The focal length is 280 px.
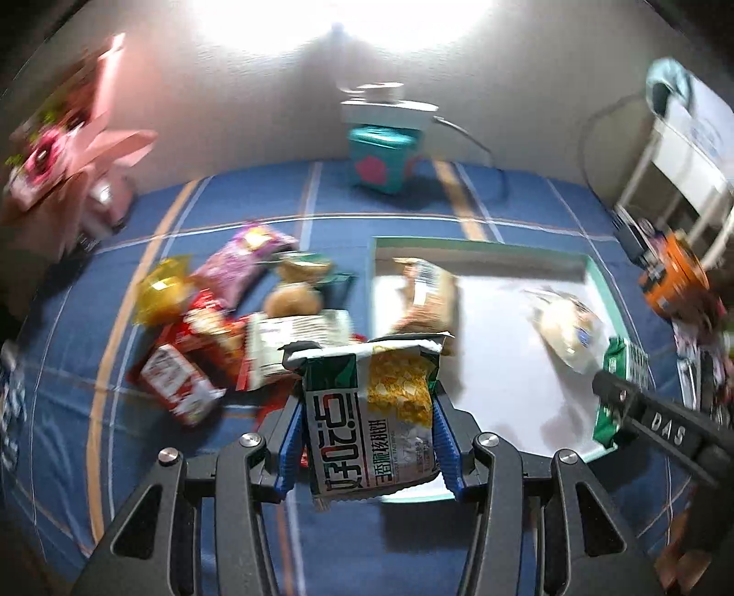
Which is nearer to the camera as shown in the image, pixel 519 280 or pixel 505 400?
pixel 505 400

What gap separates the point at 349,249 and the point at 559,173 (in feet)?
1.60

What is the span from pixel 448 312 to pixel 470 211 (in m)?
0.21

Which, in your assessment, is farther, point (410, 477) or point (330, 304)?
point (330, 304)

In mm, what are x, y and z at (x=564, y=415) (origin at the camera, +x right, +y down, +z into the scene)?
(187, 95, 204)

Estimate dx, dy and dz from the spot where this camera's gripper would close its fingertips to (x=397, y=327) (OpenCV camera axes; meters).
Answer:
(0.024, -0.025, 0.079)

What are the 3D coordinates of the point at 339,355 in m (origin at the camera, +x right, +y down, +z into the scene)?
(-0.009, 0.015, 0.101)

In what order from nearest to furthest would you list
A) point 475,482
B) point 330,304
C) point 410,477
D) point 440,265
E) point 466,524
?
point 475,482 → point 410,477 → point 466,524 → point 330,304 → point 440,265

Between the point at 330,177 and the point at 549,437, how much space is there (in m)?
0.42

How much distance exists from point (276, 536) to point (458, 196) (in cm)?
44.6

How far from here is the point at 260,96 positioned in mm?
303

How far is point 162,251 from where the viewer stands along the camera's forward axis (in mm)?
304

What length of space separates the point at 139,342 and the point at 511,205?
0.53 meters

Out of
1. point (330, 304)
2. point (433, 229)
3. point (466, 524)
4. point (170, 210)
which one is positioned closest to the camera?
point (466, 524)

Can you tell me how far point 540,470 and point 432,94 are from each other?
1.517 feet

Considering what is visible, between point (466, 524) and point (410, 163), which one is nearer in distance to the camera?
point (466, 524)

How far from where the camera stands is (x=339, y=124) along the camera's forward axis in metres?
0.36

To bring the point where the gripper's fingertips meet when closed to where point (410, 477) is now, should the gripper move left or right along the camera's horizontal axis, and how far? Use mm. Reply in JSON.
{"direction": "right", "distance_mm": 17}

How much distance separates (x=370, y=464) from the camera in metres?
0.09

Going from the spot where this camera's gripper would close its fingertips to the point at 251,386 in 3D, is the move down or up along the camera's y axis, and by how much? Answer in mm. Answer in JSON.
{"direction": "down", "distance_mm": 22}

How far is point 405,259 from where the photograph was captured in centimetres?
25.2

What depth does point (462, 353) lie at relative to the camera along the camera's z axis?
238 millimetres

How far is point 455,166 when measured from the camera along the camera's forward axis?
16.40 inches

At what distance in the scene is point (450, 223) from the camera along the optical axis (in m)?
0.33

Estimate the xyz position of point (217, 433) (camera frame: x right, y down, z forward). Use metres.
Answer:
(-0.123, 0.099, 0.196)

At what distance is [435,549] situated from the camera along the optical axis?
0.497 feet

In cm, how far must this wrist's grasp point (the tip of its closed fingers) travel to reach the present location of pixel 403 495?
11.3
